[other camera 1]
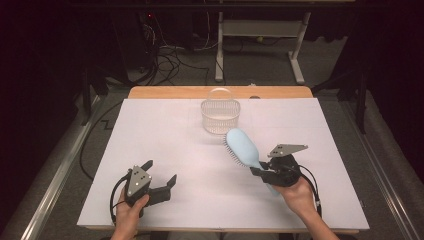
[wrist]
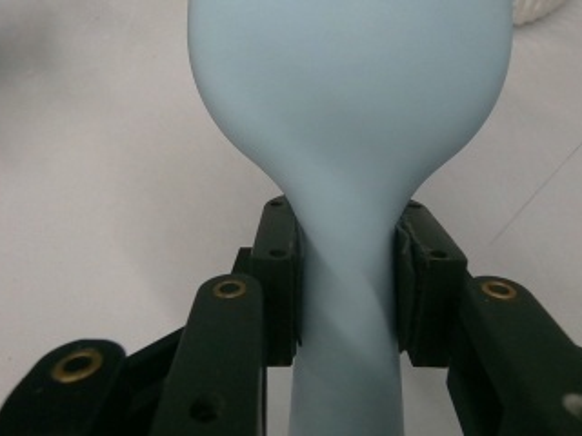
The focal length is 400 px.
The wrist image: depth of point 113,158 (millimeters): 220
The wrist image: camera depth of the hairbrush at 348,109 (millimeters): 68
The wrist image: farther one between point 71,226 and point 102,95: point 102,95
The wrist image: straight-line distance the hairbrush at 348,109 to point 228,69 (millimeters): 22
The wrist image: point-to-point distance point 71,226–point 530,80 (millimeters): 248
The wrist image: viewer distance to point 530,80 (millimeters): 202
